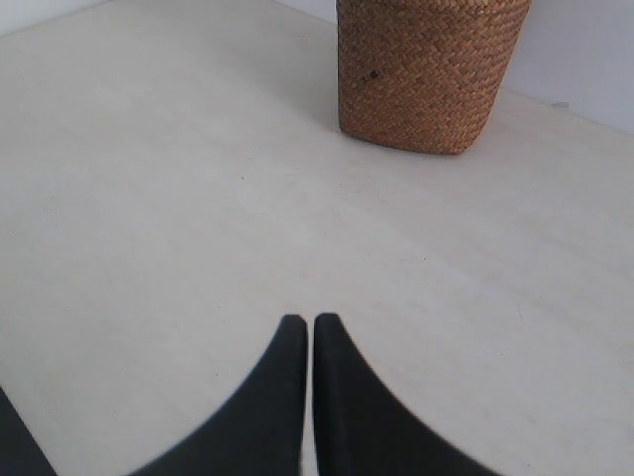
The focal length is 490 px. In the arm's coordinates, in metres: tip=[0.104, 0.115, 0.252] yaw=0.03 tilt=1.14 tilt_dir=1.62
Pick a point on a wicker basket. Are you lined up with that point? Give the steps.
Wicker basket: at (426, 68)
Where the gripper would land, going straight down: below the picture
Offset right in the picture ≈ 0.109 m
Offset up in the picture ≈ 0.390 m
Picture right, in the arm's axes = (cos(yaw), sin(yaw)) = (cos(0.03), sin(0.03)) = (1.000, 0.030)
Picture up, in the arm's axes = (-sin(yaw), cos(yaw)) = (-0.030, 1.000)
Move = offset right × picture right + offset up × picture up = 0.109 × (1.000, 0.030) + 0.390 × (-0.030, 1.000) = (0.097, 0.393) m
Goal = tip + move = (0.104, 0.115) + (0.097, 0.393) = (0.201, 0.508) m
Distance to move = √(0.097² + 0.393²) = 0.405 m
Lined up (within 0.02 m)? 0.405 ≥ 0.02, so no
